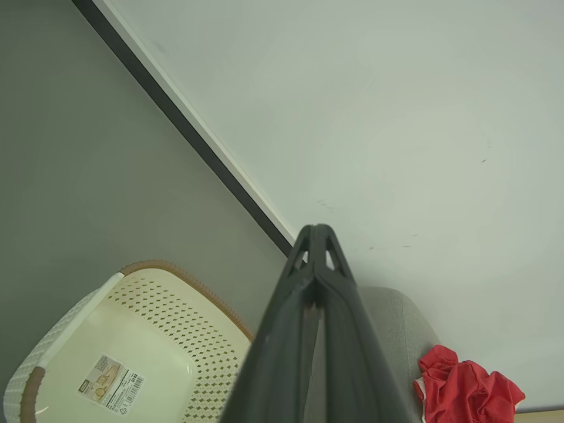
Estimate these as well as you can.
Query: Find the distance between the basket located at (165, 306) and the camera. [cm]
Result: About 45.0 cm from the camera.
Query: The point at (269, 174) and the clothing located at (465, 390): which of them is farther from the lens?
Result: The point at (269, 174) is the farther one.
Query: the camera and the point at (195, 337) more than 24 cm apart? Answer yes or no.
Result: yes
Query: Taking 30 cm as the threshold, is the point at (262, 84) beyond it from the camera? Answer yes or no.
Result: yes
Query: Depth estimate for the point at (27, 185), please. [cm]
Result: Close to 43.2 cm.
